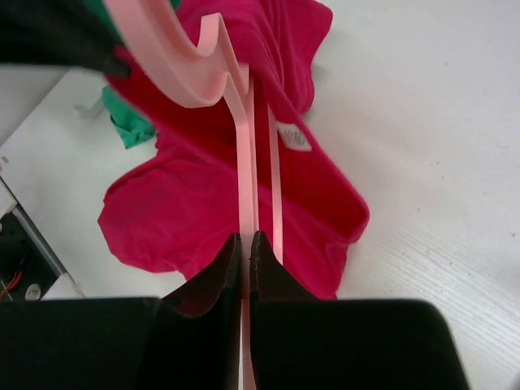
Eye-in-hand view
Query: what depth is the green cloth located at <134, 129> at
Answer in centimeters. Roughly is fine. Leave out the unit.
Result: 51
